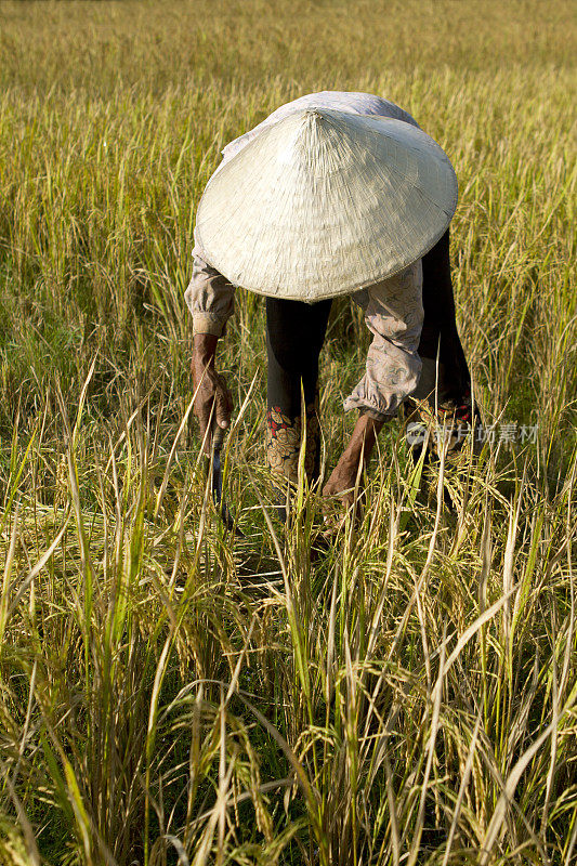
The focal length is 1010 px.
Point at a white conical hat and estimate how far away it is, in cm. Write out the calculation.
Position in the image: (326, 204)
Edge pixels: (196, 236), (454, 173)
Span in the image = sqrt((454 - 196)^2 + (236 - 173)^2) = 266 px
Actual span: about 40.2 cm
Distance = focal length * actual span / span in the image = 1010 * 40.2 / 266 = 152.6 cm
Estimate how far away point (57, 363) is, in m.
2.48
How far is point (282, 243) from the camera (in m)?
1.52
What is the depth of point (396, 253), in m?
1.53
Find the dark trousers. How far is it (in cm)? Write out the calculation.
Position in the image: (312, 327)
Edge pixels: (269, 359), (455, 325)
Span in the image = sqrt((455 - 269)^2 + (359 - 325)^2) = 189 px
Actual span: about 37.2 cm
Distance = focal length * actual span / span in the image = 1010 * 37.2 / 189 = 198.8 cm
